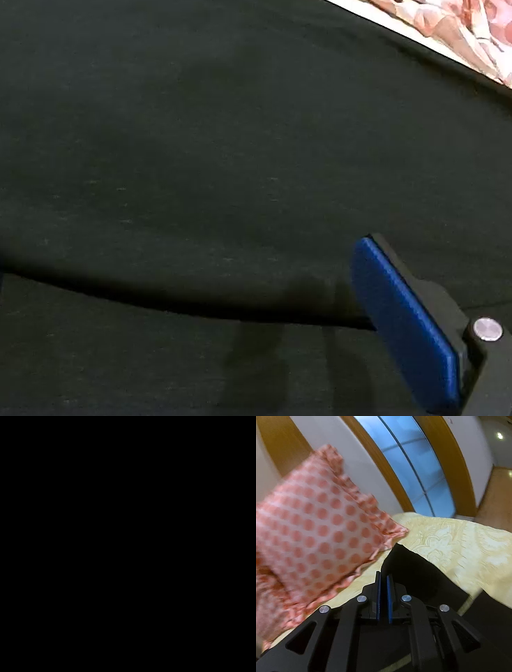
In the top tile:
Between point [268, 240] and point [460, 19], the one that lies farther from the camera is point [460, 19].
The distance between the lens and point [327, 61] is 8.4 inches.
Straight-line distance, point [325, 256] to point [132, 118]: 3.1 inches.
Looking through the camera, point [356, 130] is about 7.2 inches away.
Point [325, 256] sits 5.7 inches from the camera.
